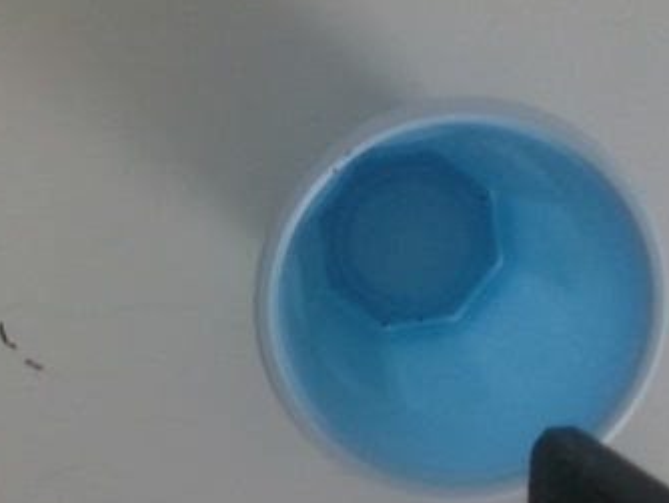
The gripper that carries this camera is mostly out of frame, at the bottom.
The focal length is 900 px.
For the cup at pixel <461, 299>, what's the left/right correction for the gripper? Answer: In the left-right direction, the cup at pixel <461, 299> is displaced from the claw by 5.4 cm right.
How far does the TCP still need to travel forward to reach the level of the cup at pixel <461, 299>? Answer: The axial distance from the jaws to the cup at pixel <461, 299> is 11.0 cm.
